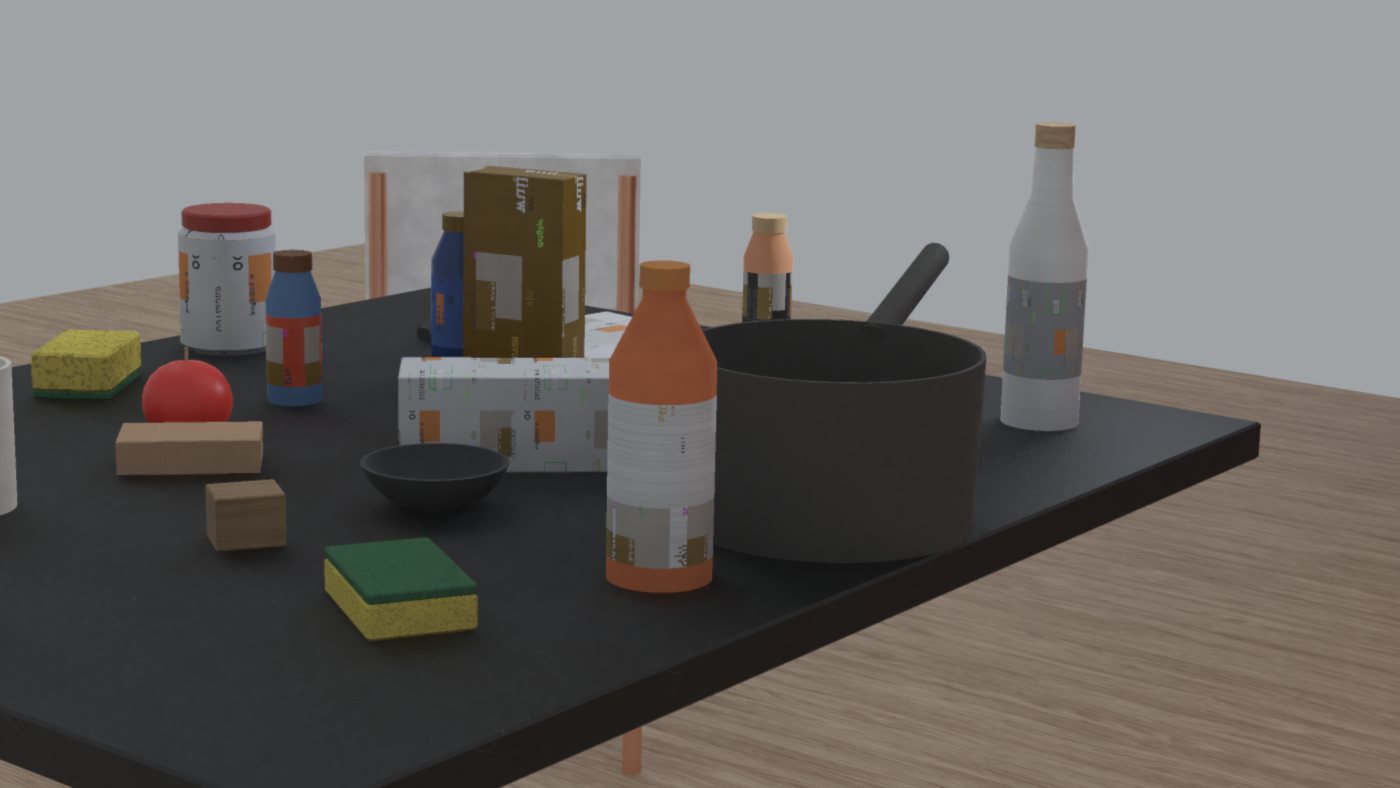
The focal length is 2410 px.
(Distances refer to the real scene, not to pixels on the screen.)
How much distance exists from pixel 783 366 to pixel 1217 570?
3.051 meters

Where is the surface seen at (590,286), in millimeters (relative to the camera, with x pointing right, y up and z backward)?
(-169, 166, -3727)

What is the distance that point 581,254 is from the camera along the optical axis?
6.291 feet

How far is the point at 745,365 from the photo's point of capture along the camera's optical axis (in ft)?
5.407

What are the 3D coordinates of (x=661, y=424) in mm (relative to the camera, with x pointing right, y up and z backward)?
(-22, -18, -1406)

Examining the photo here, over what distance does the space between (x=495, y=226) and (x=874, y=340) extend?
1.281 ft

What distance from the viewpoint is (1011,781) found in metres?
3.505

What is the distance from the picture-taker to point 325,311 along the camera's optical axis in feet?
7.337

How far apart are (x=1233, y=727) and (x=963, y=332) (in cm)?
303.8

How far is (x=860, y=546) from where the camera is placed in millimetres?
1495

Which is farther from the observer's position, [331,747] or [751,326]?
[751,326]

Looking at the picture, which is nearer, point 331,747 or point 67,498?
point 331,747

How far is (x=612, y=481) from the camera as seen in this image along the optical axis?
143.2 centimetres

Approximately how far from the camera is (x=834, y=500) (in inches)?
58.50

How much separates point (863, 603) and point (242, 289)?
777 millimetres

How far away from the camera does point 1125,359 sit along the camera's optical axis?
6.394 meters

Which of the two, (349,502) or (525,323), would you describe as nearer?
(349,502)
